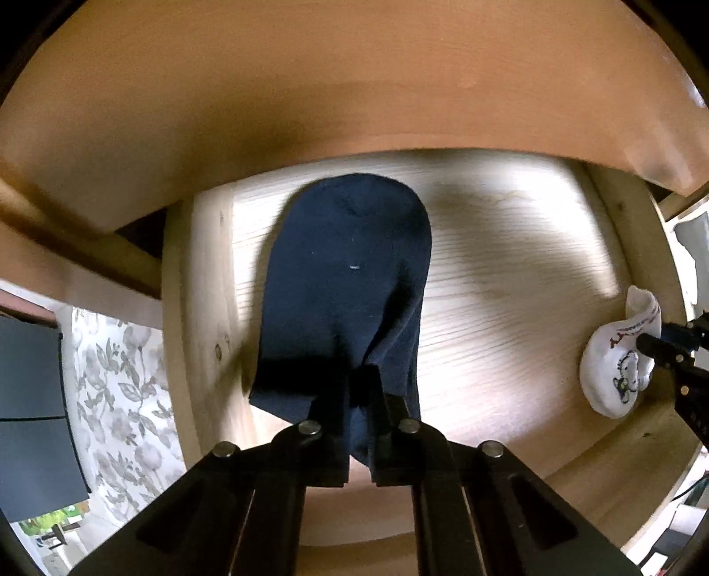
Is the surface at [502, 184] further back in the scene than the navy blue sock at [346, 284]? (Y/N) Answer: Y
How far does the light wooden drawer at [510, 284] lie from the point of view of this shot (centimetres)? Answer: 16.2
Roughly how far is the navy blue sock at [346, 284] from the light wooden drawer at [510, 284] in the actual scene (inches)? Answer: 4.3
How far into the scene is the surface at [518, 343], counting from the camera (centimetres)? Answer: 15.3
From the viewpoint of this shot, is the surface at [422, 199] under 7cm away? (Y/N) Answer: N
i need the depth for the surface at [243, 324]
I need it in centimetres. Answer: 15.7
